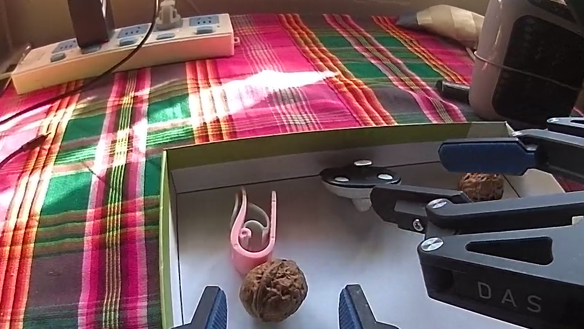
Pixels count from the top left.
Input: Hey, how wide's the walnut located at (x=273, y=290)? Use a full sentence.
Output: Measured across, the walnut located at (x=273, y=290) comes to 2.9 centimeters.
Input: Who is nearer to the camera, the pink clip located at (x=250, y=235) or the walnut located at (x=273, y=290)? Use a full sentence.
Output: Comparing the pink clip located at (x=250, y=235) with the walnut located at (x=273, y=290), the nearer to the camera is the walnut.
